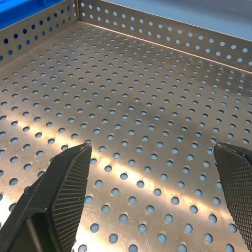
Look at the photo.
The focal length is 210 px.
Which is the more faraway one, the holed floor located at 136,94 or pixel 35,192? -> The holed floor located at 136,94 is more distant.
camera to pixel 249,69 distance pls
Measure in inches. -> The depth is 12.2 inches.
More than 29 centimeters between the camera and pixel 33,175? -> no
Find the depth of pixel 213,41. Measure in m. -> Pixel 213,41 sits about 0.306 meters away.
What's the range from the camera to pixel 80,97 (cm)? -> Pixel 80,97 sits about 24.7 centimeters away.
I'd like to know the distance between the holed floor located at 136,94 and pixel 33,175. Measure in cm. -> I'd say 14.7 centimeters.
